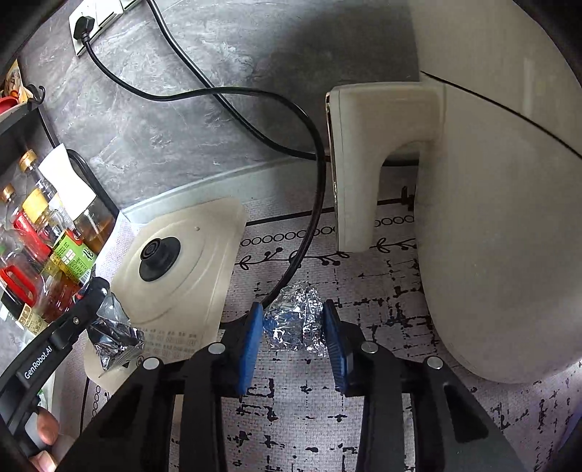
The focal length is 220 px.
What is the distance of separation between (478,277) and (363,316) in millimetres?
90

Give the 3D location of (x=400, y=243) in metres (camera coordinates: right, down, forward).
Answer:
(0.093, -0.005, 0.174)

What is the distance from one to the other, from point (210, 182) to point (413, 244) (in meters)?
0.221

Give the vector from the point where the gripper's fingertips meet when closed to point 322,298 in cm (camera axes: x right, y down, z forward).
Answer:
(2.3, 0.0, 3.3)

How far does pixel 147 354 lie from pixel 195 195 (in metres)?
0.187

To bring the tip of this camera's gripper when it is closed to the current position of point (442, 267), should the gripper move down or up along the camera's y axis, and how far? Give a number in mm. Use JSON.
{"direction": "up", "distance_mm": 27}

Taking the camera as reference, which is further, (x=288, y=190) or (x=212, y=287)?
(x=288, y=190)

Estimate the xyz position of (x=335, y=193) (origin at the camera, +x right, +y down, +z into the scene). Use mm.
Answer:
(25, -31, 123)

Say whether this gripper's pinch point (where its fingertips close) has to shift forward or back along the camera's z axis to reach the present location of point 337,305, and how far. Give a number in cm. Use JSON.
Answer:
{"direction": "forward", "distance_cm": 2.6}

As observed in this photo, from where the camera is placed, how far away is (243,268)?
202 mm

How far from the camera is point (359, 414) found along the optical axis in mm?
101

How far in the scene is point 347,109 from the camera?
8.2 cm

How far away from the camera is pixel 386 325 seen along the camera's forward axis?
134mm

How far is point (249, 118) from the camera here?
185 mm

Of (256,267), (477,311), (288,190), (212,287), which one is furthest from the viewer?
(288,190)

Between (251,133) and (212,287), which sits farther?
(251,133)

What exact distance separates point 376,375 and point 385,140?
0.098 m

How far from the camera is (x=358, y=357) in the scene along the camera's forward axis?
74 mm

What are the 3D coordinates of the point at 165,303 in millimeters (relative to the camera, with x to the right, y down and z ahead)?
(-103, 45, 161)

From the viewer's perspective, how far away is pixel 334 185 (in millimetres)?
119

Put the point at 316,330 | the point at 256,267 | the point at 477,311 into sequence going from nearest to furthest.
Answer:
the point at 477,311, the point at 316,330, the point at 256,267

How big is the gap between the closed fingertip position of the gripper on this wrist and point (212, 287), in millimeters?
67

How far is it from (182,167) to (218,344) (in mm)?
225

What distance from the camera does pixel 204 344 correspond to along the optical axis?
0.130m

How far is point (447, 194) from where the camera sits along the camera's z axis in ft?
0.265

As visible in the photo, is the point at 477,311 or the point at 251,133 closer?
the point at 477,311

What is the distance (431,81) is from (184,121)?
0.725ft
